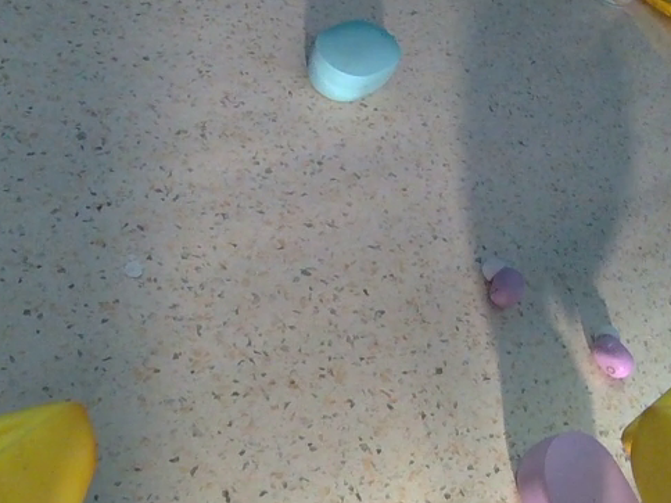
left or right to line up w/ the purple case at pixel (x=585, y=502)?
right
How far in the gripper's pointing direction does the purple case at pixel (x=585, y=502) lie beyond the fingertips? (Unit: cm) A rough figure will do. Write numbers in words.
seven centimetres
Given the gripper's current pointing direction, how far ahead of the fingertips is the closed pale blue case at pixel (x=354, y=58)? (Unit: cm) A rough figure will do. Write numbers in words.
twenty-four centimetres
